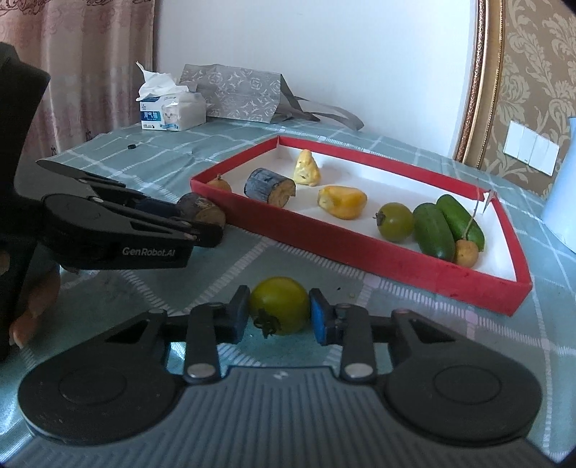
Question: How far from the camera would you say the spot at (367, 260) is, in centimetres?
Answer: 18.9

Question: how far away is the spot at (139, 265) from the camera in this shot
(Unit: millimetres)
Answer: 119

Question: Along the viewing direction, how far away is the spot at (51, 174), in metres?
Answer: 0.132

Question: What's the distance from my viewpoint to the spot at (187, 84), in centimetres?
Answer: 55.3

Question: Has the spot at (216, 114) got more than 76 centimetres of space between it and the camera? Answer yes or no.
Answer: no

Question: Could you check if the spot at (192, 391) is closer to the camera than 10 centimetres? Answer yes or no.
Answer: yes

